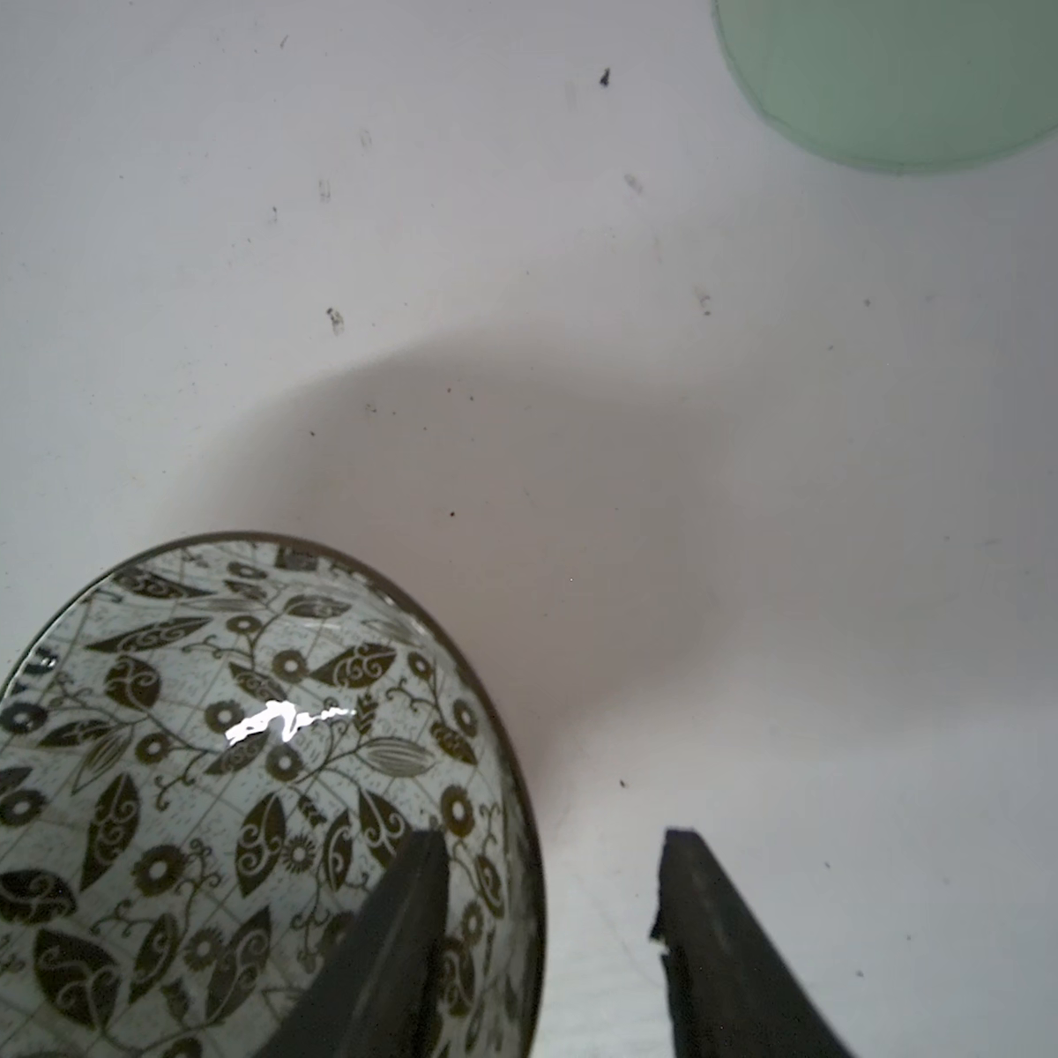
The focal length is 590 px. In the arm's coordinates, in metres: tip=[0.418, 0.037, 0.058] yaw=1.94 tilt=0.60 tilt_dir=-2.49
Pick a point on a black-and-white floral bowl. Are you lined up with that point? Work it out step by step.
Black-and-white floral bowl: at (239, 778)
Spot straight below the gripper: (548, 862)
Offset right in the image ≈ -0.089 m
Offset up in the image ≈ -0.004 m
Image right, in the arm's axes = (cos(yaw), sin(yaw)) = (cos(1.94), sin(1.94)) = (-0.361, 0.933)
Image up, in the arm's axes = (-sin(yaw), cos(yaw)) = (-0.933, -0.361)
Move = offset right · image right + offset up · image up = -0.089 · (-0.361, 0.933) + (-0.004) · (-0.933, -0.361) = (0.036, -0.082) m
Target = tip + move = (0.418, 0.037) + (0.036, -0.082) = (0.454, -0.045) m
Length of the move = √(0.036² + (-0.082)²) = 0.090 m
Lined up (within 0.02 m)? 0.090 ≥ 0.02, so no
